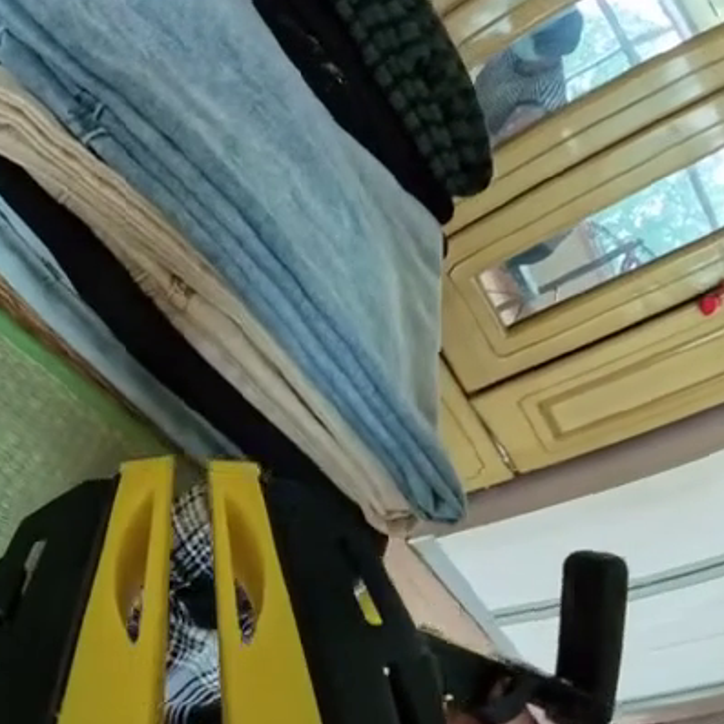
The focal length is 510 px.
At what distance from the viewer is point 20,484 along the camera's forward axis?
0.643 ft

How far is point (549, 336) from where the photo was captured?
1.324 metres

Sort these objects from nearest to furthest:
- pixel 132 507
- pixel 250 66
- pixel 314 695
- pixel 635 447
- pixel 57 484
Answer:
pixel 314 695 < pixel 132 507 < pixel 57 484 < pixel 250 66 < pixel 635 447

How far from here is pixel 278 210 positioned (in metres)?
0.242

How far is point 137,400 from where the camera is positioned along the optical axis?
0.275 metres

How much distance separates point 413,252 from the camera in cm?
49.1

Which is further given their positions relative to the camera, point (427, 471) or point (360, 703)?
point (427, 471)

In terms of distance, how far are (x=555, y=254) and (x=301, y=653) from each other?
131.6 centimetres

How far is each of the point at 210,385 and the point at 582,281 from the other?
47.71 inches

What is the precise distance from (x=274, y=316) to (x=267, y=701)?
0.660ft

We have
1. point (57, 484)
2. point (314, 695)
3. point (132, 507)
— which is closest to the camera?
point (314, 695)

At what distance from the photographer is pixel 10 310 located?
0.762 ft

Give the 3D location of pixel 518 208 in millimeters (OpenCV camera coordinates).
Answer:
(368, -353, 1187)

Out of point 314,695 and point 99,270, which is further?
point 99,270

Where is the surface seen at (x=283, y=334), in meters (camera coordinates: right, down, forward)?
(-0.037, -0.014, 0.253)

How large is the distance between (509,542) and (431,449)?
1580 mm

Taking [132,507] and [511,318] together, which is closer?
[132,507]

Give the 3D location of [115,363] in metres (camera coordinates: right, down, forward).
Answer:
(-0.137, -0.003, 0.269)

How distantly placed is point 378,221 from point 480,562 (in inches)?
65.07

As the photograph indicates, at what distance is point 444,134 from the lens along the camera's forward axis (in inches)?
22.14

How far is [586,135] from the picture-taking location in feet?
3.481

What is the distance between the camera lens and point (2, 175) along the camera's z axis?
20.8 centimetres

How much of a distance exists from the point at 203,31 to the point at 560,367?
128.2cm
